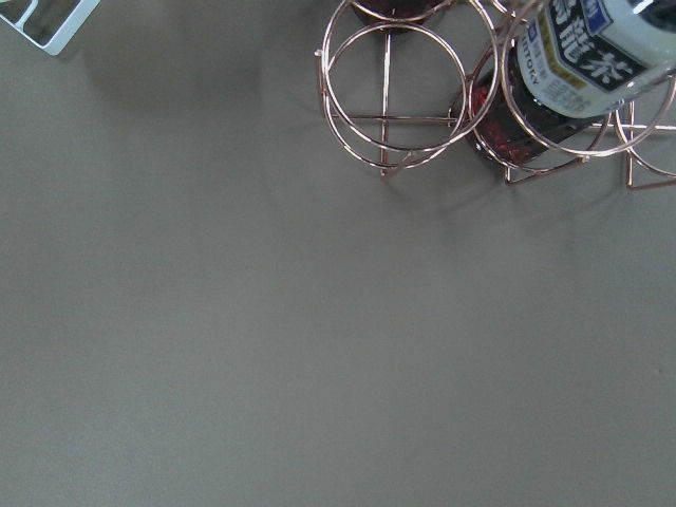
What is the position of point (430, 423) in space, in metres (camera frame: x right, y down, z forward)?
(0.067, 0.121, 0.358)

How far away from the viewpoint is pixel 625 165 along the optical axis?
35.7cm

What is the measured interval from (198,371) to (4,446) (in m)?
0.151

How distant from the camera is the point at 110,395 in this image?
355 mm

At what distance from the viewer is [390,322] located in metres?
0.356

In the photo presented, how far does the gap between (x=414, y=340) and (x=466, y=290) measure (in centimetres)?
5.2

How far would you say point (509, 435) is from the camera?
0.359 metres

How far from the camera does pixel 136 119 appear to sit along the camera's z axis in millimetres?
350

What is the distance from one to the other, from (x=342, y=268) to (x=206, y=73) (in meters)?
0.170

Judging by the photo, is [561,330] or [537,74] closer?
[537,74]

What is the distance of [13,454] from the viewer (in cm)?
35.5

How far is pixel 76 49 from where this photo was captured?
34.9cm

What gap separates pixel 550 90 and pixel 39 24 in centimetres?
34.0

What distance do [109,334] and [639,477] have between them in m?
0.403

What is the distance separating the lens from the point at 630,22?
0.184 meters

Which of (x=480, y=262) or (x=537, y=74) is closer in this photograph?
(x=537, y=74)

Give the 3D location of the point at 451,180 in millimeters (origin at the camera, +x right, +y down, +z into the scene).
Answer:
(82, -55, 355)

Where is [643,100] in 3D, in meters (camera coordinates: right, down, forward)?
(0.222, -0.113, 0.356)

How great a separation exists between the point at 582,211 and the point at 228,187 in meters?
0.256

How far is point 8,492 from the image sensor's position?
0.355 metres

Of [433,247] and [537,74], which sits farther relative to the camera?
[433,247]
